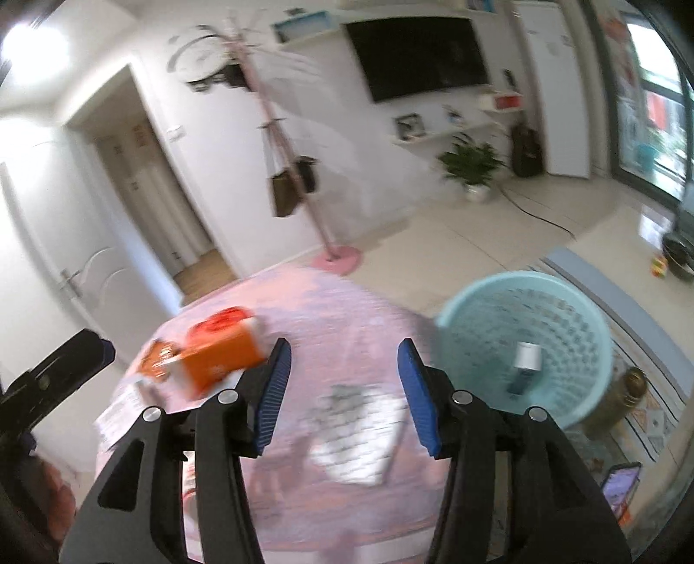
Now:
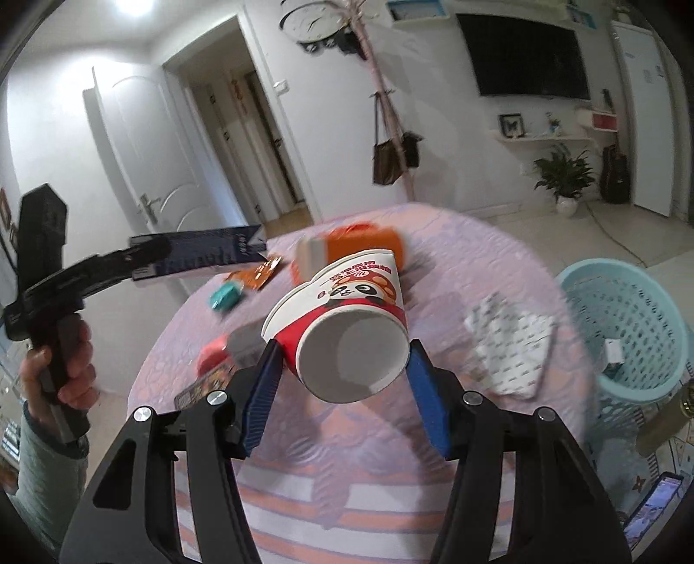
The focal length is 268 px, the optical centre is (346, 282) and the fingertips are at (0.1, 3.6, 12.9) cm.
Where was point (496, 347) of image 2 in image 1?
[340, 440]
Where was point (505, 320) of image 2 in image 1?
[350, 411]
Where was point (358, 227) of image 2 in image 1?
[224, 316]
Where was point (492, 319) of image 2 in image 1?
[335, 414]
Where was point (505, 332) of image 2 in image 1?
[351, 423]
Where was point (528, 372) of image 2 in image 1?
[373, 461]
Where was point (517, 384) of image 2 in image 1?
[361, 474]
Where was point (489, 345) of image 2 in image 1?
[331, 440]
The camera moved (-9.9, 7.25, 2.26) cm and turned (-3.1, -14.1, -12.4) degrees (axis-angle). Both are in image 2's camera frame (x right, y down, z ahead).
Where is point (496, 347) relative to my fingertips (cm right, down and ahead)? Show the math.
Same point in image 1: (340, 440)
Lens distortion: too large to triangulate
Estimated depth ≈ 18.2 cm
Right of the camera ≈ 11.8 cm
Down from the camera ≈ 5.1 cm
Offset = (right, down, depth) - fingertips = (11.8, 5.1, 18.2) - (0.1, 3.6, 12.9) = (11.7, 1.5, 5.3) cm
Between the fingers? no
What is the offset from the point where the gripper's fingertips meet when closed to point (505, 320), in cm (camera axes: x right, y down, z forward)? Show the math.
Same point in image 1: (350, 411)
Lens distortion: too large to triangulate
Estimated depth ≈ 19.3 cm
Right of the camera ≈ 13.2 cm
Down from the camera ≈ 3.2 cm
Offset = (right, down, depth) - fingertips = (13.2, 3.2, 19.3) - (0.1, 3.6, 12.9) = (13.1, -0.4, 6.4) cm
Between the fingers? no
